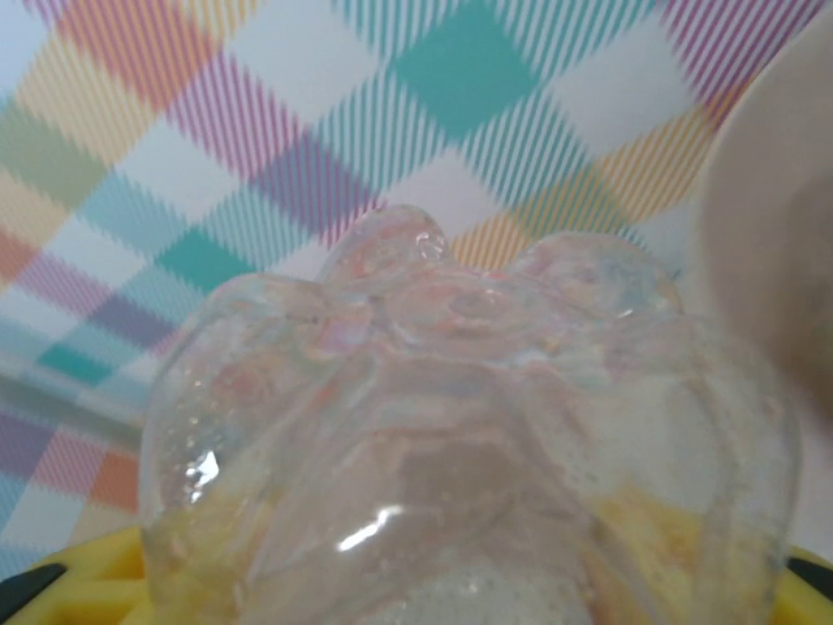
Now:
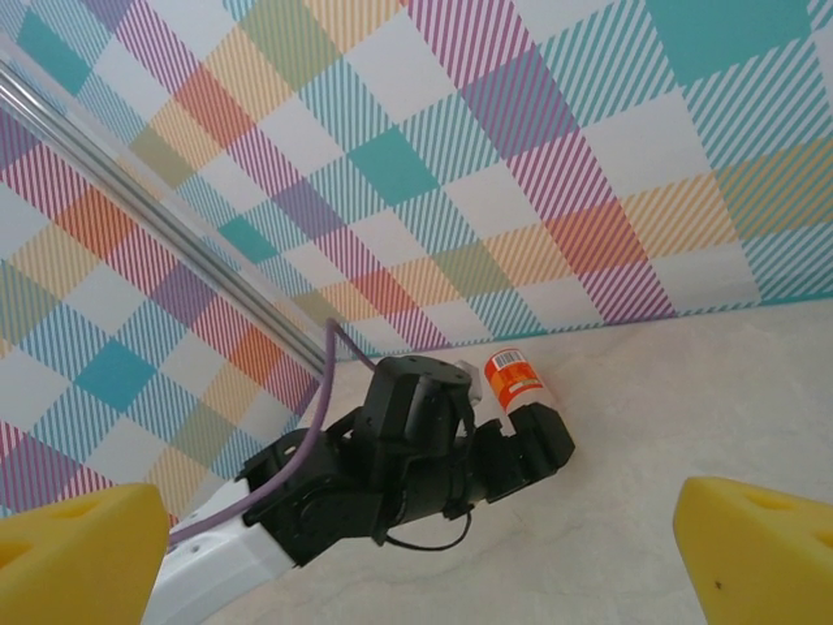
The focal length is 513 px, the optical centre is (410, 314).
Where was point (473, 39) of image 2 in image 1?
[244, 133]
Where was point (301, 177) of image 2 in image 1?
[111, 292]
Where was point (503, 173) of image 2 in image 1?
[318, 249]
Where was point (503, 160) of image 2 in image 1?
[314, 237]
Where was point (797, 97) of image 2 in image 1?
[551, 139]
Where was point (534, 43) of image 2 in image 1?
[305, 128]
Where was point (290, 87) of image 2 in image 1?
[66, 208]
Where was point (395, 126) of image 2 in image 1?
[194, 226]
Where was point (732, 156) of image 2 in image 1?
[518, 196]
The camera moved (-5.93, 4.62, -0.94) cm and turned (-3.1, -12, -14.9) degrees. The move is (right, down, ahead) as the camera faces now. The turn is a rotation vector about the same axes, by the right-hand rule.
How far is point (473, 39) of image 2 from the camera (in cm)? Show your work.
Match in image 1: (244, 133)
Lens distortion: small
Without the rotation = (244, 133) rotated by (3.1, 12, 14.9) degrees = (407, 86)
Disparity in x = 407 - 473 = -66 px
Pixels from centre = 407 - 410 = -3 px
Depth = (focal length · move right - pixels from centre · move ahead) / disparity = (513 · (-5.93) - (-3) · (-0.94)) / (-66) = (-3042.09 - 2.82) / (-66) = -3044.91 / (-66) = 46.1 cm
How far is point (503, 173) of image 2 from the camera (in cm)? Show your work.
Match in image 1: (318, 249)
Lens distortion: small
Without the rotation = (318, 249) rotated by (3.1, 12, 14.9) degrees = (448, 214)
Disparity in x = 448 - 503 = -55 px
Pixels from centre = 448 - 410 = 38 px
Depth = (focal length · move right - pixels from centre · move ahead) / disparity = (513 · (-5.93) - 38 · (-0.94)) / (-55) = (-3042.09 - (-35.72)) / (-55) = -3006.37 / (-55) = 54.7 cm
